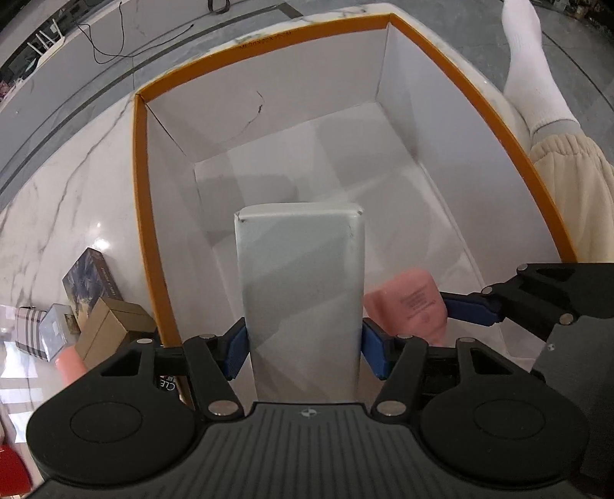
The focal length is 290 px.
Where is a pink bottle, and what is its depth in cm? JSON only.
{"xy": [411, 303], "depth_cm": 16.5}
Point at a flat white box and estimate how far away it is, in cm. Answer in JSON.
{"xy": [301, 276], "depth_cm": 12.4}
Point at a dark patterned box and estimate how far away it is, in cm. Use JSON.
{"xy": [92, 280], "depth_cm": 22.2}
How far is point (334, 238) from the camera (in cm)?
12.2
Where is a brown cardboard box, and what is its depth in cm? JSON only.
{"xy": [111, 330], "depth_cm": 17.4}
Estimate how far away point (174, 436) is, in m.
0.047
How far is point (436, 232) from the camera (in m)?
0.237
